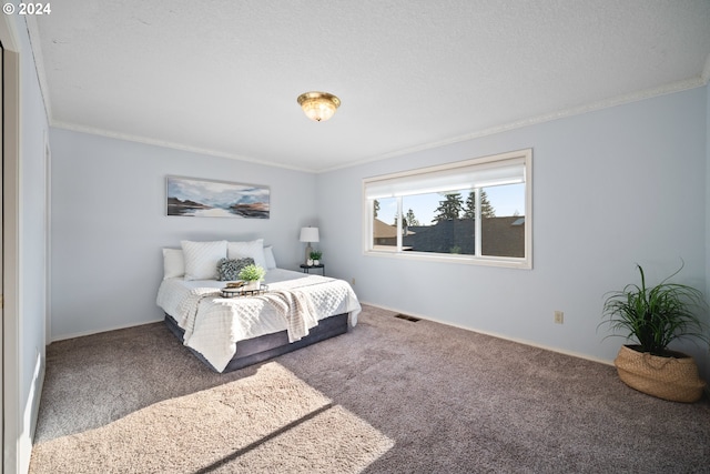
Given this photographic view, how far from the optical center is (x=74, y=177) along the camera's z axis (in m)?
3.30

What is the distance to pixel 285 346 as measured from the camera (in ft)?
9.68

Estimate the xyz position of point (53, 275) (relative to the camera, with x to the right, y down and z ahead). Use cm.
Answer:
(-315, 41, 321)

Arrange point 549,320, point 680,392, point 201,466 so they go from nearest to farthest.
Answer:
1. point 201,466
2. point 680,392
3. point 549,320

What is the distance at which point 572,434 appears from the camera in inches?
70.8

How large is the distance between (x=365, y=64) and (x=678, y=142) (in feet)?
8.25

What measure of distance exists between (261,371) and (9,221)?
188cm

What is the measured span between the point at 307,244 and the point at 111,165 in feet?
9.46

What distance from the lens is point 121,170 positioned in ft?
11.8

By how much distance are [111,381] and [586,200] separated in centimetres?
429

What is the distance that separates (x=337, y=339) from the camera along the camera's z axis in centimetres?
333

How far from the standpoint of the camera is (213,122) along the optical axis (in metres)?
3.19

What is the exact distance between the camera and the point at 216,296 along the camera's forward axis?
2.78m

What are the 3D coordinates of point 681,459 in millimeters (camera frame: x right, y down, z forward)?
(1711, 1162, 1606)

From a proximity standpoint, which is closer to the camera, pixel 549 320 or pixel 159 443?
pixel 159 443

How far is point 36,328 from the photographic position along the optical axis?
2076mm

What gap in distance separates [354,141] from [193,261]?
2.45 metres

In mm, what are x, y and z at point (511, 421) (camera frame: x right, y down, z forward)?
(981, 1151, 1918)

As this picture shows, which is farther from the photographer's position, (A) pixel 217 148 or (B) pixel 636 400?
(A) pixel 217 148

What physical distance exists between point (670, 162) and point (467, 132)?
1725 mm

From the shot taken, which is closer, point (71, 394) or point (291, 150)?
point (71, 394)

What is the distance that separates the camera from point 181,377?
2.45m

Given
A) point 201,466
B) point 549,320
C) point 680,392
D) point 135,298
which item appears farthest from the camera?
point 135,298
